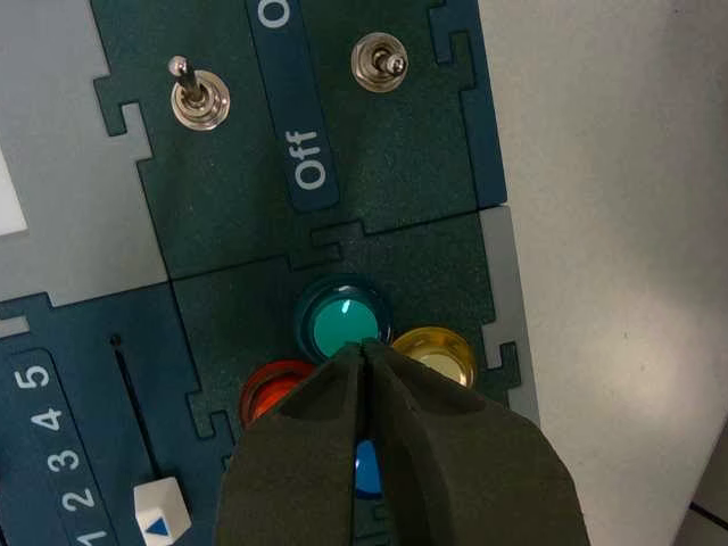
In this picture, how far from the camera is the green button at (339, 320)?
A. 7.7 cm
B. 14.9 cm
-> B
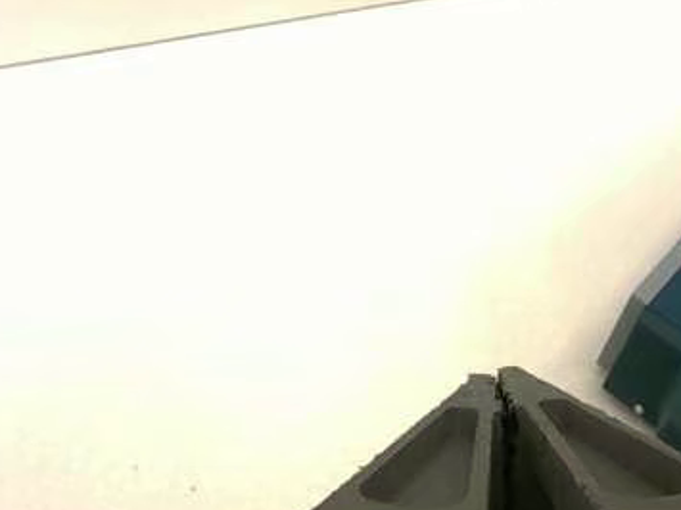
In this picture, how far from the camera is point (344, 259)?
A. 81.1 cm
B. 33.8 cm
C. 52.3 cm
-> C
